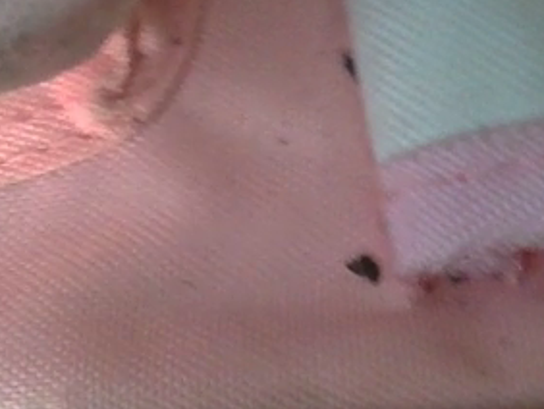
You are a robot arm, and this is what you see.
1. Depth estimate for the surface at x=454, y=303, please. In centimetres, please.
Its depth is about 8.0 cm.
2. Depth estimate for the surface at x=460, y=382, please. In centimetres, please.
Its depth is about 7.6 cm.
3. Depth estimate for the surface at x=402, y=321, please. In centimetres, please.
Its depth is about 7.9 cm.
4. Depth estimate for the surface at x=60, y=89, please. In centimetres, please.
Its depth is about 7.9 cm.
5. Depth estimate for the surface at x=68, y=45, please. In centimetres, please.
Its depth is about 7.0 cm.
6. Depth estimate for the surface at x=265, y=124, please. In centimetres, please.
Its depth is about 8.4 cm.
